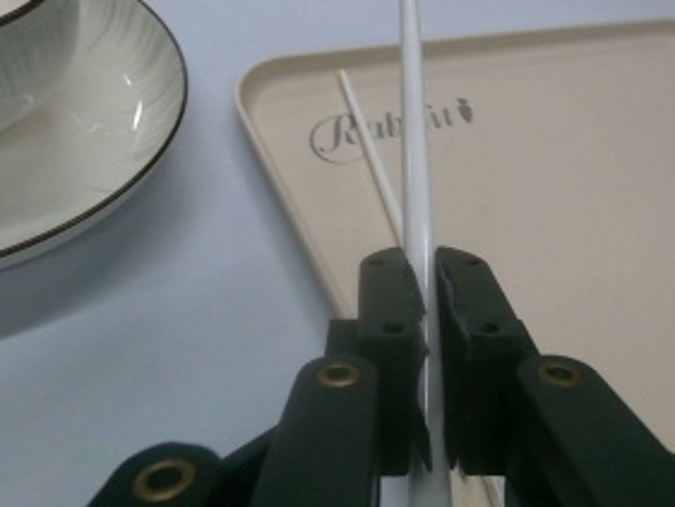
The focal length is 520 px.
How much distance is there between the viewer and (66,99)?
228 mm

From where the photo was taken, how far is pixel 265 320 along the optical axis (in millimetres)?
196

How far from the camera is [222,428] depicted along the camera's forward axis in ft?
0.564

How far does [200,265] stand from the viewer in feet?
0.670

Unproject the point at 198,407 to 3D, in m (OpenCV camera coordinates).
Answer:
(-0.046, 0.051, 0.175)

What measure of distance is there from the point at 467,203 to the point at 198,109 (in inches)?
5.30

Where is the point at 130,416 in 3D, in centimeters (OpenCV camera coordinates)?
(-6.5, 5.2, 16.9)

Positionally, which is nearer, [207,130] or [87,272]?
[87,272]

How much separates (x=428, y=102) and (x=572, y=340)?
14.7 cm

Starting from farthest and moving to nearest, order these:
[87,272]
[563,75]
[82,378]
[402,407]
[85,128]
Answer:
[563,75], [85,128], [87,272], [82,378], [402,407]

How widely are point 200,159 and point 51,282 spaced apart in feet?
0.258

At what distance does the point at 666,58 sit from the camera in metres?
0.366

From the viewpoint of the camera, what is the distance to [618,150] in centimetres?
29.5

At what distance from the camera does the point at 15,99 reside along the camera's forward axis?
0.577 ft

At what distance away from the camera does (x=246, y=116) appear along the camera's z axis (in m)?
0.236

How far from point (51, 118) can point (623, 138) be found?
0.300m

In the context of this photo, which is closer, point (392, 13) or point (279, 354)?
point (279, 354)

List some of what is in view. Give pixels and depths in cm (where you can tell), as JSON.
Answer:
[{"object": "chopstick", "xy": [414, 126]}, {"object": "tray", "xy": [606, 188], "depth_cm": 27.4}]
